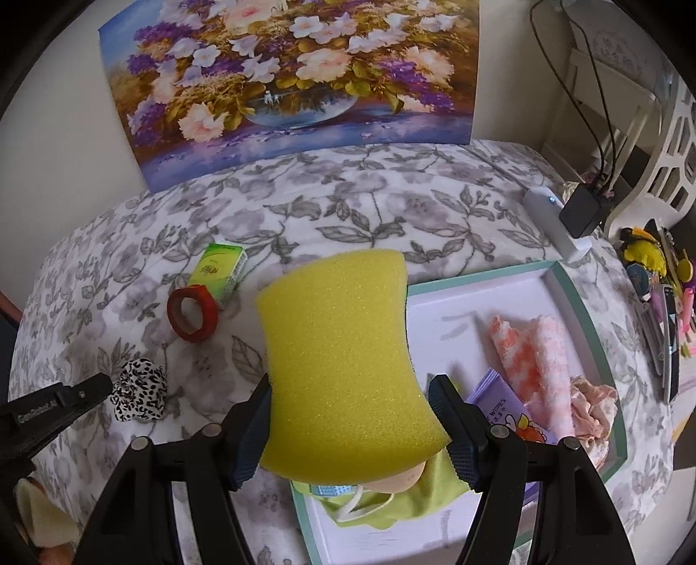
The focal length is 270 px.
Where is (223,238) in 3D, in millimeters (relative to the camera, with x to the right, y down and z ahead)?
(-153, -81, 285)

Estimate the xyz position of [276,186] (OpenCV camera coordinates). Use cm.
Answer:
(-10.6, -16.7, 33.4)

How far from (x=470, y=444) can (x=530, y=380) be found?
0.143 meters

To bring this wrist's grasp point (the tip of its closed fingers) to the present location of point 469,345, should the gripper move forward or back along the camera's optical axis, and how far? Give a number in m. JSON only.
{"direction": "forward", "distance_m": 0.087}

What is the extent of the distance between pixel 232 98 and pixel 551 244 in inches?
19.57

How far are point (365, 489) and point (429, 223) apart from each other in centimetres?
27.0

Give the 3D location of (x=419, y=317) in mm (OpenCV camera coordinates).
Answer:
(58, 10, 230)

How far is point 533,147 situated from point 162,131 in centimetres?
76.0

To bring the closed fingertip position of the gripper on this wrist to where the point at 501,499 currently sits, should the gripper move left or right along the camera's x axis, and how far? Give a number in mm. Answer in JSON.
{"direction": "right", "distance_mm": 35}

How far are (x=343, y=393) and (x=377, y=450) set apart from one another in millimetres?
24

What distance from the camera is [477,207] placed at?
30.1 centimetres

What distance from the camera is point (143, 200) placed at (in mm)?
366

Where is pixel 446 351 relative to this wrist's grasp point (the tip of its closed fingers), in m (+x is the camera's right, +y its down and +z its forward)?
(0.079, 0.002, 0.086)

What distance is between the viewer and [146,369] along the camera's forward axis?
19.1cm

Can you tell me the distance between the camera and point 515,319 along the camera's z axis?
0.740 feet

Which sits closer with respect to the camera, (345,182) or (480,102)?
(345,182)

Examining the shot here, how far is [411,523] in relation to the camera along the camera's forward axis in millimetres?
150

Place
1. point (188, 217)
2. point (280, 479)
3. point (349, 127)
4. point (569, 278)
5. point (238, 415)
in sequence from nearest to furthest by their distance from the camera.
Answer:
point (238, 415) < point (280, 479) < point (569, 278) < point (188, 217) < point (349, 127)

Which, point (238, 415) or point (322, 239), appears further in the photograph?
point (322, 239)

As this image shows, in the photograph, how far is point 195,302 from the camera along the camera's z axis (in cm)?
25.1

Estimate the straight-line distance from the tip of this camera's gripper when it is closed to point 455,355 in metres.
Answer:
0.120

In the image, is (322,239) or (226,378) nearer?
(226,378)

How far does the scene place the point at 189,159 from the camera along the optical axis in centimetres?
34.2

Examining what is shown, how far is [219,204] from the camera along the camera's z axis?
1.071 ft

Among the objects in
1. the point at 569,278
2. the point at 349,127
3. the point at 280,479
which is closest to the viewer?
the point at 280,479

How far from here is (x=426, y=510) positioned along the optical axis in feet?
0.472
